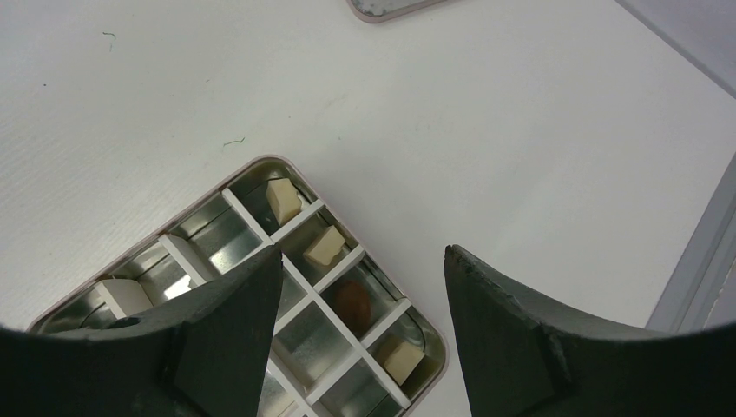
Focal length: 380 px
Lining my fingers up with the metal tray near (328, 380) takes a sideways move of 2.1 centimeters left.
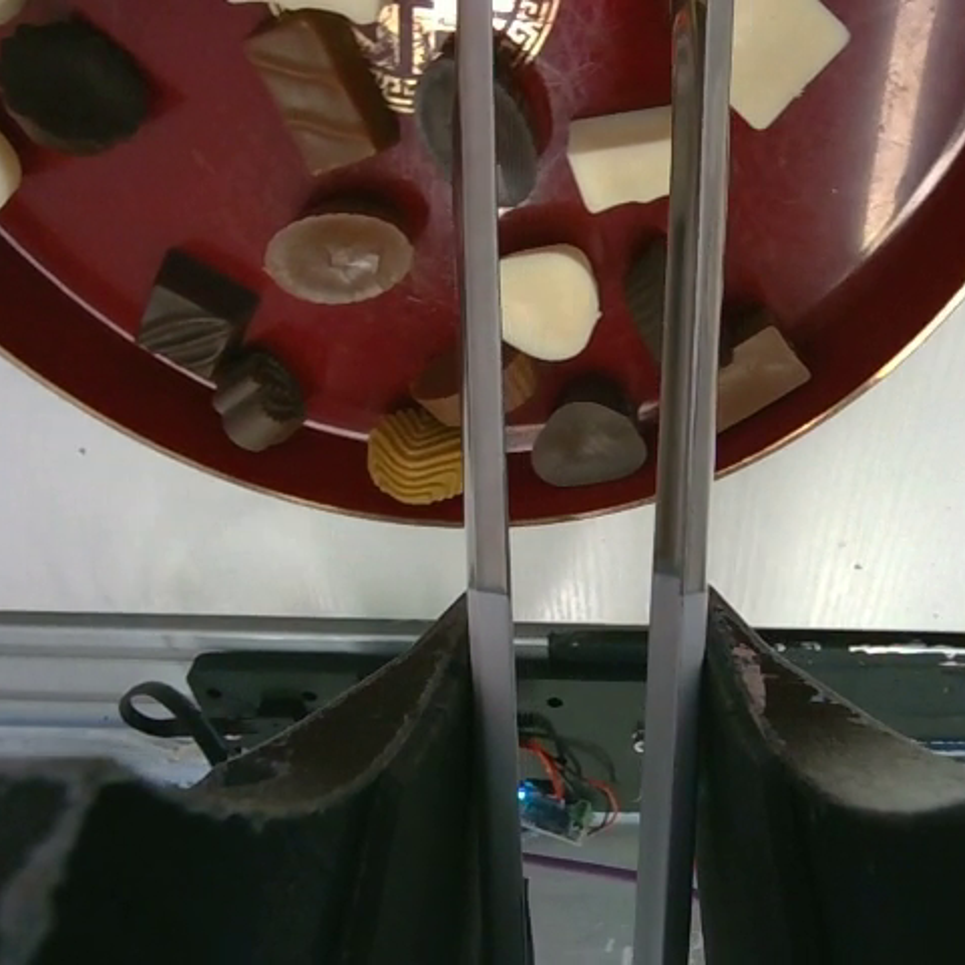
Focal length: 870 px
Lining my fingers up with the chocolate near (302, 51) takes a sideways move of 6.3 centimeters left.
